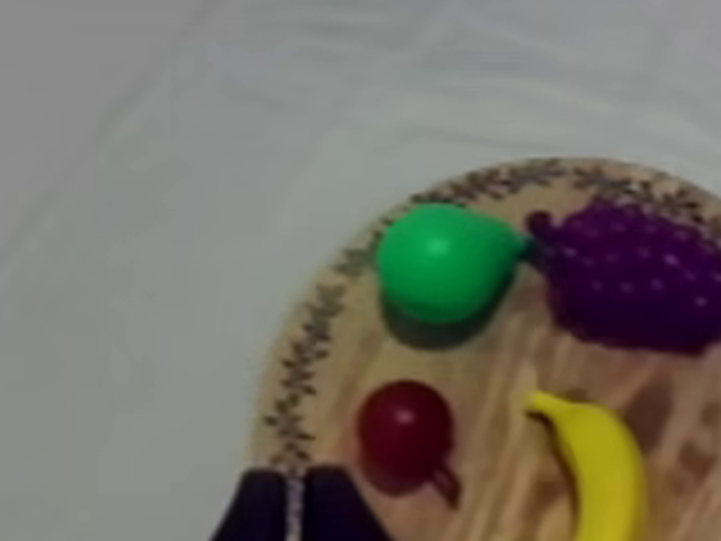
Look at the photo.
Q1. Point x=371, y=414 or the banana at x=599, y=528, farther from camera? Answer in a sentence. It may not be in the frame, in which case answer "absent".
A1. Comparing point x=371, y=414 with the banana at x=599, y=528, the object at greater depth is point x=371, y=414.

